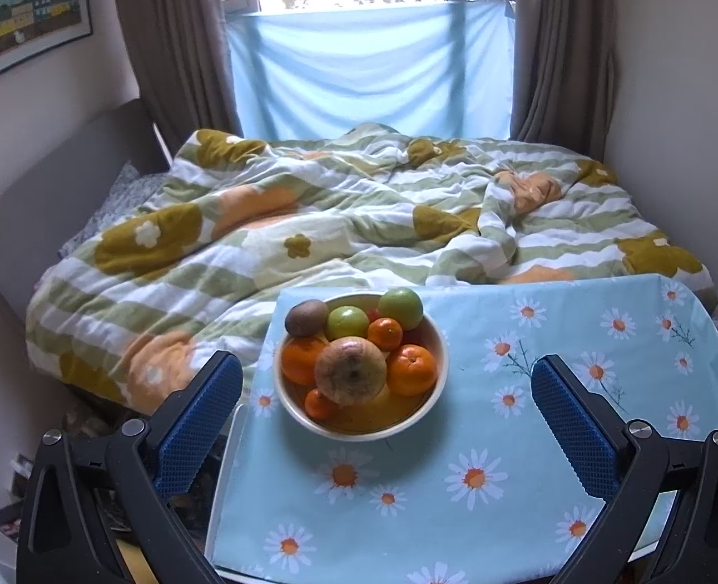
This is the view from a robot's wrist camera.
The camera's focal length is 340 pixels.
**Which is closer to where the photo was taken from, the surface at (527, 289) or the surface at (172, 171)? Reply in plain English.**
Going with the surface at (527, 289).

**Tell me if the surface at (475, 107) is beyond 290 cm from the camera. Answer yes or no.**
no

**Of the surface at (422, 43) and the surface at (504, 366), which one is farther from the camera? Reply in plain English.**
The surface at (422, 43) is more distant.

